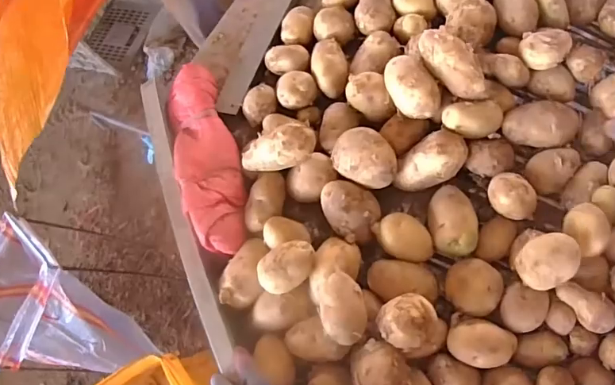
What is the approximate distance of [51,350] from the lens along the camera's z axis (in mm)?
923

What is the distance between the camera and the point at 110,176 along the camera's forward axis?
161.1cm

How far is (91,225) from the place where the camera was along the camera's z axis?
1564 mm

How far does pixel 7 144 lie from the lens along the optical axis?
3.528ft

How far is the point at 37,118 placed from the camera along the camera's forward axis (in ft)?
3.20

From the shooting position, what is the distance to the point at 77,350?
3.082ft

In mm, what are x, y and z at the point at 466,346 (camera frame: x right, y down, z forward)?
(168, 163, 484)

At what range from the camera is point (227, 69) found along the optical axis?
72.2 centimetres

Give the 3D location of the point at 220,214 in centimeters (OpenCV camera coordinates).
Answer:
(-10.6, 2.4, 58.5)

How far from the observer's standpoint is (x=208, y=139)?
634 mm

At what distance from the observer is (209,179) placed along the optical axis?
60.6 centimetres

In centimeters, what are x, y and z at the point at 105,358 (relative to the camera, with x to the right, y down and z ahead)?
(-45.7, 33.5, 96.3)
